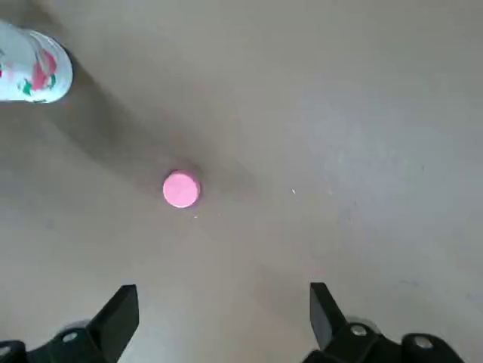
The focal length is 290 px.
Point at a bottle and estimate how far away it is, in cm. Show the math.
Location: (35, 66)
Edge pixels: (36, 32), (36, 102)
Span in the image = 102 − 32 = 70 px
Physical span ≈ 6.6 cm
Depth = focal length × physical span ÷ span in the image = 290 × 6.6 ÷ 70 = 27.3 cm
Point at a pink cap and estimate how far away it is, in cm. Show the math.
Location: (182, 188)
Edge pixels: (168, 176), (194, 203)
Span in the image = √((194 − 168)² + (203 − 176)²) = 37 px
Physical span ≈ 4.0 cm
Depth = focal length × physical span ÷ span in the image = 290 × 4.0 ÷ 37 = 31.4 cm
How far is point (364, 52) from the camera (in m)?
0.293
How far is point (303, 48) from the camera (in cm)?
29.3
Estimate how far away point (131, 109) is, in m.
0.310
